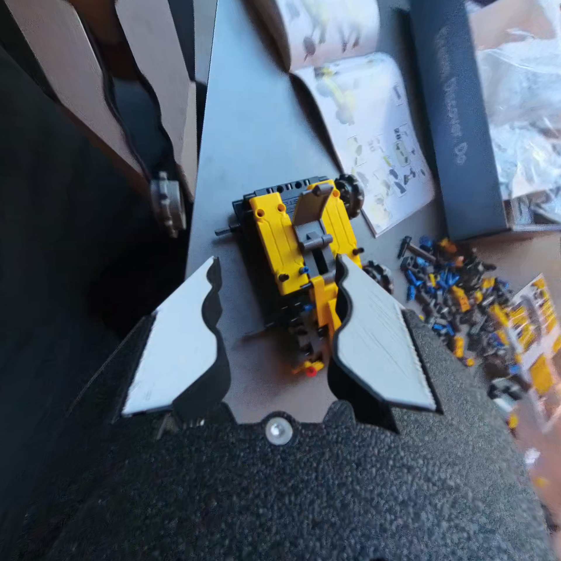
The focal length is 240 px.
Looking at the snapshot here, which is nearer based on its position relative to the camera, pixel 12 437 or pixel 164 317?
pixel 164 317

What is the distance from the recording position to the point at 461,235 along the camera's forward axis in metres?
0.266

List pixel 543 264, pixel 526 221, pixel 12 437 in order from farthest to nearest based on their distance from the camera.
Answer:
pixel 543 264 > pixel 526 221 > pixel 12 437

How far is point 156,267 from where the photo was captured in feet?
1.099

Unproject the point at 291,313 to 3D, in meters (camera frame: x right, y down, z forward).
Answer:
(0.008, 0.025, 0.177)

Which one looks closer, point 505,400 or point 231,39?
point 231,39

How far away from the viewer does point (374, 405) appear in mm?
63

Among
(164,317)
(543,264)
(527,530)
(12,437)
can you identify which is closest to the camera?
(527,530)

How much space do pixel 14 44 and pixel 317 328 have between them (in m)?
0.211

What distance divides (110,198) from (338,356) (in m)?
0.298

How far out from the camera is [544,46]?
0.827ft

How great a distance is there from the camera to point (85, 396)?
0.062 metres

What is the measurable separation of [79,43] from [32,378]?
256mm

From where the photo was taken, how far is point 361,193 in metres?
0.197

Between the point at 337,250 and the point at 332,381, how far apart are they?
123mm

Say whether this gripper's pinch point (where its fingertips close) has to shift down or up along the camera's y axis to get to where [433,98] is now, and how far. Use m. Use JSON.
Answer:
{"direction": "up", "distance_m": 0.200}

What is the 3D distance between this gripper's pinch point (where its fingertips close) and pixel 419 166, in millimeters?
244

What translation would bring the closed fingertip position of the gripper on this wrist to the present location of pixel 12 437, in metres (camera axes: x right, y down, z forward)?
(-0.221, 0.144, 0.042)

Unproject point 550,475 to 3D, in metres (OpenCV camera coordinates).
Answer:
(0.370, 0.267, 0.323)

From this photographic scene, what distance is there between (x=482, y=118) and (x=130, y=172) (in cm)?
32.2

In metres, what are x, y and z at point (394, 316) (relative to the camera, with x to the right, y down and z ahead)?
(0.043, 0.014, 0.089)

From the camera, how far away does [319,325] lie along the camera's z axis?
0.554 feet

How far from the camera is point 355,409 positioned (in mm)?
69

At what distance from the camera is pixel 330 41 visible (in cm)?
23.3

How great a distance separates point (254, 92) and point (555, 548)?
641 millimetres

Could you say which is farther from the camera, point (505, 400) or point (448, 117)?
point (505, 400)

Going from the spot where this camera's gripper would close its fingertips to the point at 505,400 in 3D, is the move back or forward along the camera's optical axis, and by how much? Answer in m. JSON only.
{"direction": "forward", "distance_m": 0.131}
